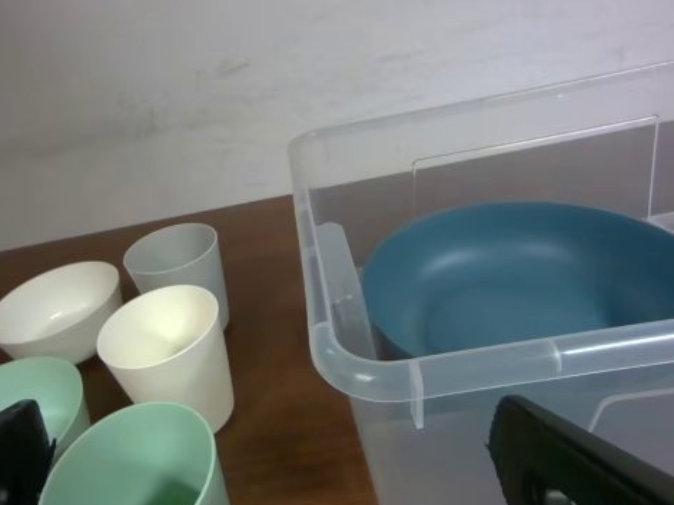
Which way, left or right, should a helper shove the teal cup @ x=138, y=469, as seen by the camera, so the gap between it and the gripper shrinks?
right
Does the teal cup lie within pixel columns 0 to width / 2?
yes
